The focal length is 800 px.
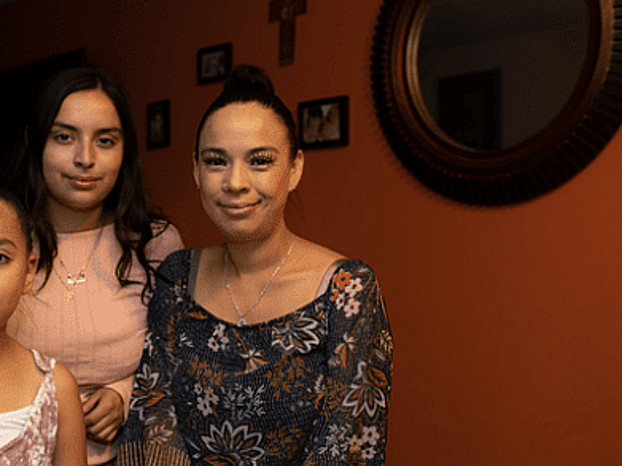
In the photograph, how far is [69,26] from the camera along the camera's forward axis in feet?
15.2

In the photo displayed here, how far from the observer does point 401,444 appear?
3.06 m

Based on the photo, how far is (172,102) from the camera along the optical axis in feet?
13.2

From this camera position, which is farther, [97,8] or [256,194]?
[97,8]

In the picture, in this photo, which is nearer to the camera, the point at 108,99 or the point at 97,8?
the point at 108,99

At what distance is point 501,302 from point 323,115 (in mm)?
1069

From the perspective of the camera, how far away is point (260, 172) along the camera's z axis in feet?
4.64

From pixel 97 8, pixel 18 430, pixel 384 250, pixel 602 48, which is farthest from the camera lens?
pixel 97 8

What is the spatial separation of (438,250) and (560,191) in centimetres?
49

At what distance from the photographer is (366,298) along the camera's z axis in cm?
143

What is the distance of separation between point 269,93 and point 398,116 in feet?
5.16

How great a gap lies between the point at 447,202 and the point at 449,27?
60 centimetres

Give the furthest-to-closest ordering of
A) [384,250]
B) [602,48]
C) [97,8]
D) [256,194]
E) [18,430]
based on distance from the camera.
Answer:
[97,8]
[384,250]
[602,48]
[256,194]
[18,430]

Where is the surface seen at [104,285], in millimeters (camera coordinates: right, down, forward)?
(-427, 108, 1611)

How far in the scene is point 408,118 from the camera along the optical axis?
299 cm

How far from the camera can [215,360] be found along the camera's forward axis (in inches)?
57.2

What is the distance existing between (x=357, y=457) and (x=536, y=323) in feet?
4.87

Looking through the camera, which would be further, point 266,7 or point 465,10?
point 266,7

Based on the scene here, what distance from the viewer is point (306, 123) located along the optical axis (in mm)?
3397

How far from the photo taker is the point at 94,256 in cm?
163

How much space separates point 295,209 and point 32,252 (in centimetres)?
211

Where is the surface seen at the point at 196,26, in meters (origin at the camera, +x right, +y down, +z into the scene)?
(-0.56, -0.99, 3.87)

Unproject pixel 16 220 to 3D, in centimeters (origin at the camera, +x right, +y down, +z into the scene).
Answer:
(-46, -2, 121)
